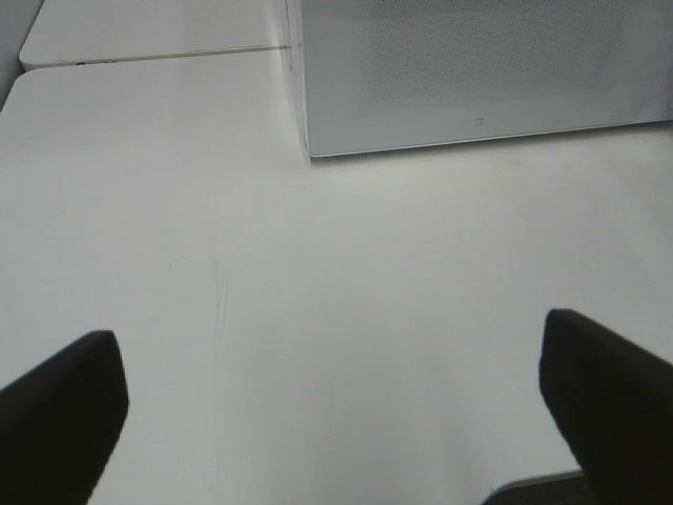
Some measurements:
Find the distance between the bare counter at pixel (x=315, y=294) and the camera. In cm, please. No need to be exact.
The depth is 43 centimetres.

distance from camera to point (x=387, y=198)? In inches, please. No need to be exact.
I'd estimate 20 inches.

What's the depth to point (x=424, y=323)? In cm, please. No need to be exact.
Around 41 centimetres.

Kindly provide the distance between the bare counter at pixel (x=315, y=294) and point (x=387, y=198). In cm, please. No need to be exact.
About 13 centimetres.

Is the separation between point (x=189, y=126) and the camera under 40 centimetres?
No.

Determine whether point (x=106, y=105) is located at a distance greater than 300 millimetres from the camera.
Yes.

